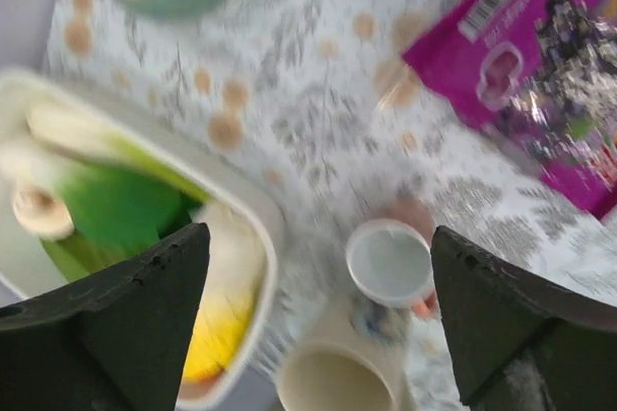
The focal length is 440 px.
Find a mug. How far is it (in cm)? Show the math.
Position in the image: (341, 379)
Endpoints: (289, 353), (404, 353)
Size in the image = 404 − 289 = 115 px
Actual size ≈ 9.1 cm
Distance = focal length × actual size / size in the image = 440 × 9.1 / 115 = 34.8 cm
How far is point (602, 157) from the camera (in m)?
0.28
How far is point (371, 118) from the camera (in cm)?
39.4
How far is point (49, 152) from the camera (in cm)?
46.5
